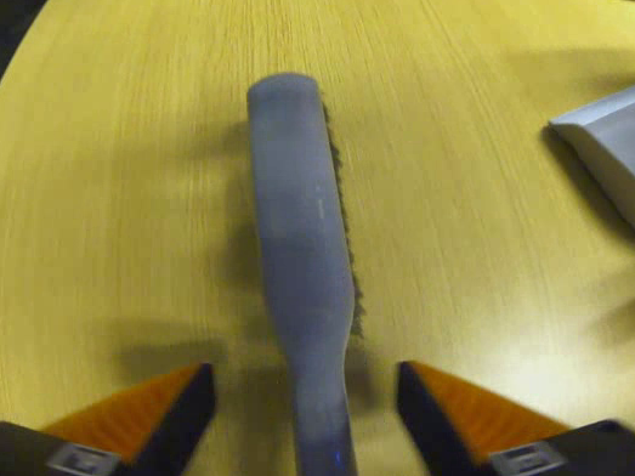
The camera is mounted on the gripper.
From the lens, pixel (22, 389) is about 182 mm away.
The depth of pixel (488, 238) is 178 mm.
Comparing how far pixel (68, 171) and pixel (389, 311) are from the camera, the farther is pixel (68, 171).
